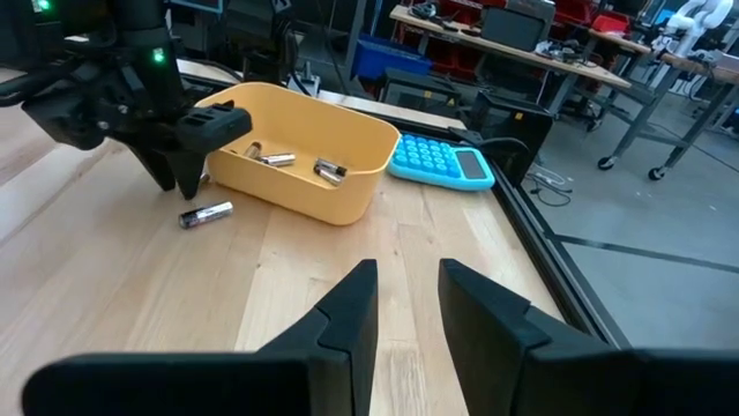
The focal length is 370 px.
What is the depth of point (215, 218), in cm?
36.6
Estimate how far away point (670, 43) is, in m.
2.839
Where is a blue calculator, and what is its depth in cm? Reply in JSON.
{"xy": [434, 163], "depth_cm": 52.8}
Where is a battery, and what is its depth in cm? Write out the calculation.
Pixel: (206, 214)
Edge pixels: (179, 223), (232, 205)
Size in the image = sqrt((232 - 179)^2 + (223 - 205)^2) = 56 px
Physical size ≈ 5.1 cm
Depth = focal length * physical size / size in the image = 370 * 5.1 / 56 = 33.7 cm
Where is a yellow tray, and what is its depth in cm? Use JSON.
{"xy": [306, 127], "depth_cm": 48.1}
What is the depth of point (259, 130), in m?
0.488
